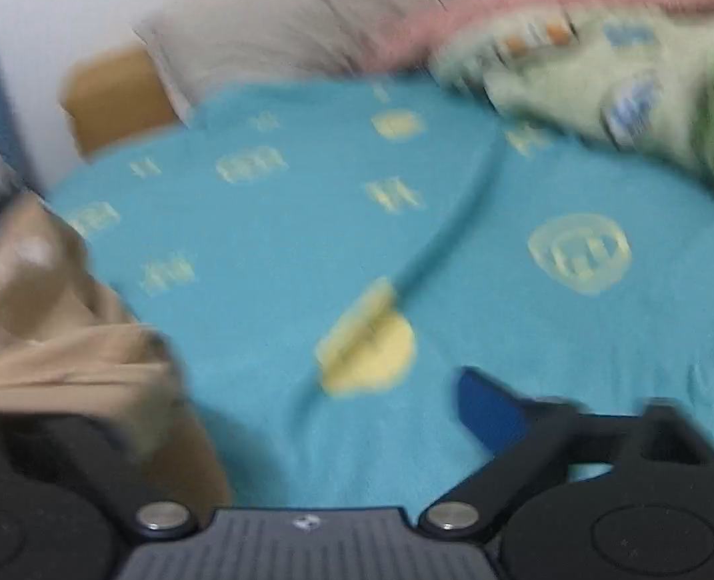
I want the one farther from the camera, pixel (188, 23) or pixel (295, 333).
Pixel (188, 23)

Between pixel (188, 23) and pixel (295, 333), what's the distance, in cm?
78.1 centimetres

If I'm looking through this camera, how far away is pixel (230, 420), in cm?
21.8 centimetres

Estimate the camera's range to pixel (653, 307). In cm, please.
25.6 centimetres

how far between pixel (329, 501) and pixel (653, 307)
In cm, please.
21.2 centimetres

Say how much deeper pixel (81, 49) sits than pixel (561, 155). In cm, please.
46.1 centimetres

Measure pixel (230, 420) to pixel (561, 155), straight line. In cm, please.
38.1 centimetres

